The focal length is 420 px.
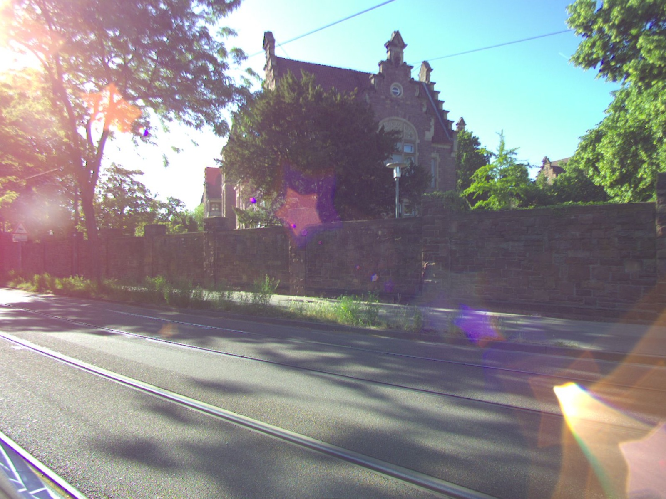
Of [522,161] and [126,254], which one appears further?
[522,161]

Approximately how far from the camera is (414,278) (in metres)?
10.9

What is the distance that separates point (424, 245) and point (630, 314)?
4487 mm

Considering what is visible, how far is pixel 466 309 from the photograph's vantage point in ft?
32.5

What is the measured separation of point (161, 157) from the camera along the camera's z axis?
64.9 ft

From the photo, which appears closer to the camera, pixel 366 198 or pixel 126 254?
pixel 366 198

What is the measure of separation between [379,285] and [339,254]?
65.3 inches

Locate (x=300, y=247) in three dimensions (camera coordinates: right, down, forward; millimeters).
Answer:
(-1033, -59, 13294)

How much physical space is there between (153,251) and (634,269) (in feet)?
59.4

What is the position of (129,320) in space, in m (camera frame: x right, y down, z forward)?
(-5.01, 1.69, 10.23)

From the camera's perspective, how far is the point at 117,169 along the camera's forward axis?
144 feet

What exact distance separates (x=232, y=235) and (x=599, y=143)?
48.3 ft

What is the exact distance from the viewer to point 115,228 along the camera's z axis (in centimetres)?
2514

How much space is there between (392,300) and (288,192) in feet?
37.6

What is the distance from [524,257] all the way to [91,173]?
14621 mm

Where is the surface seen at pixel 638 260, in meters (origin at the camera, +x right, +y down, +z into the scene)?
(5.83, 0.21, 7.92)

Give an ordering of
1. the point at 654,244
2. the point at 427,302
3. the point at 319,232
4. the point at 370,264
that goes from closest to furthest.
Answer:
the point at 654,244 → the point at 427,302 → the point at 370,264 → the point at 319,232

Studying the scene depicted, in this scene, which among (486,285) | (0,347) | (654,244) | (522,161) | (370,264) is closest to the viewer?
(0,347)

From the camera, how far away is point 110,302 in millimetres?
13783

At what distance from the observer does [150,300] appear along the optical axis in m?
12.8

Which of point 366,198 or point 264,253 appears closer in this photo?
point 264,253

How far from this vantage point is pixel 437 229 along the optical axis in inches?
408

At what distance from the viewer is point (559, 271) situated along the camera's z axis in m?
8.79
